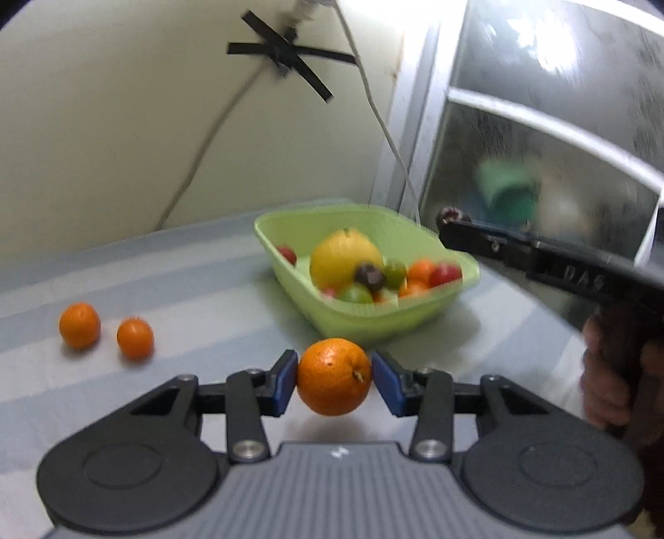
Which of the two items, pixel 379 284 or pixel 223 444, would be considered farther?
pixel 379 284

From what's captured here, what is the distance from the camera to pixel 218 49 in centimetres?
29.7

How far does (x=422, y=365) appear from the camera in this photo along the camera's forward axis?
0.780 feet

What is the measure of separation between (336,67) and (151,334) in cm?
47.7

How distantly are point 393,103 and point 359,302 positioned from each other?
492mm

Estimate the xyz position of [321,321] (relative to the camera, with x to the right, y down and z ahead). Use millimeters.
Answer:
(-14, 29, 232)

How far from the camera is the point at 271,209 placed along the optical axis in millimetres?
483

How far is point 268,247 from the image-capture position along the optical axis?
0.844ft

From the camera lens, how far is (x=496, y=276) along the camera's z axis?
1.276 ft

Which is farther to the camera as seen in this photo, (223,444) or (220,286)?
(220,286)

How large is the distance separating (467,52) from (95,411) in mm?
717

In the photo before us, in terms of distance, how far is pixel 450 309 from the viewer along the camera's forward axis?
30.7 cm

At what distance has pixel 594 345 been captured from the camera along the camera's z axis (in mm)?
137

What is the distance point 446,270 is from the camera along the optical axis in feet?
0.878

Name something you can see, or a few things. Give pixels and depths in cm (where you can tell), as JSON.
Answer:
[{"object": "green basket", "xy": [415, 321]}, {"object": "big yellow fruit", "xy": [345, 257], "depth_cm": 25.7}, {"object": "dark plum", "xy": [369, 276], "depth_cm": 23.6}]

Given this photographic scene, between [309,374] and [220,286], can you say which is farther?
[220,286]

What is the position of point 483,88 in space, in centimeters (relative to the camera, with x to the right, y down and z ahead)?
(26.2, -35.5, 43.2)

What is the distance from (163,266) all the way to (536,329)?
0.428m
